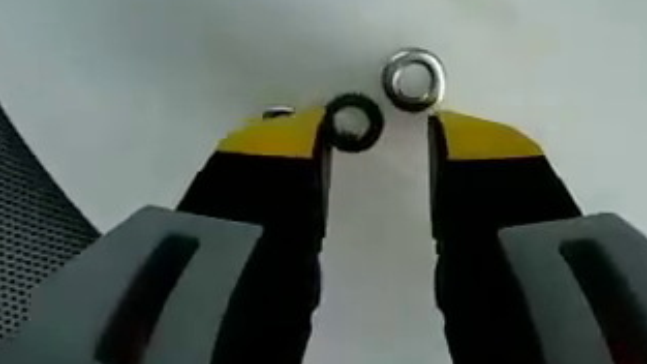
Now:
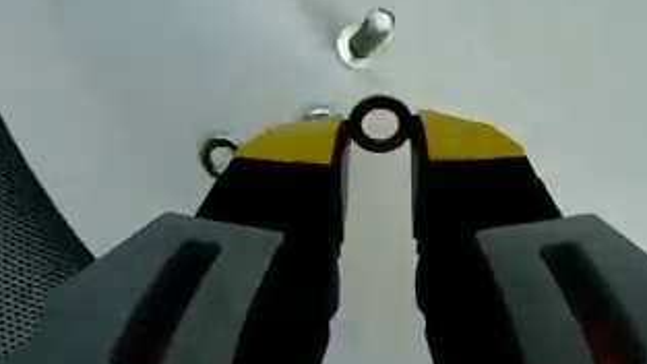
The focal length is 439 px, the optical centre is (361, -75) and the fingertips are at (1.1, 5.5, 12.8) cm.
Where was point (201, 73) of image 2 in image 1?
[233, 21]
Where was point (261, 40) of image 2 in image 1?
out of view
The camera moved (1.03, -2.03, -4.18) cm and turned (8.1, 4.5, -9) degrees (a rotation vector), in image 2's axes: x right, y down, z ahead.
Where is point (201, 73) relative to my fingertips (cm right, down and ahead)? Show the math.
In image 1: (233, 21)
Lens distortion: too large to triangulate
Depth ≈ 17.1 cm
Right of the camera ≈ -6.8 cm
Down from the camera ≈ 6.3 cm
From the fingertips = (right, down, depth) - fingertips = (-6.8, 6.3, 17.1) - (1.1, 5.5, 12.8) = (-7.9, 0.8, 4.3) cm
Would the fingertips close on that exact spot? no
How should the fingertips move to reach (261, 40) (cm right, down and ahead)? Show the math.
In image 1: out of view, so can't triangulate
Depth ≈ 18.0 cm
Right of the camera ≈ -4.3 cm
Down from the camera ≈ 4.9 cm
From the fingertips = (right, down, depth) - fingertips = (-4.3, 4.9, 18.0) - (1.1, 5.5, 12.8) = (-5.4, -0.6, 5.2) cm
Would the fingertips close on that exact spot? no
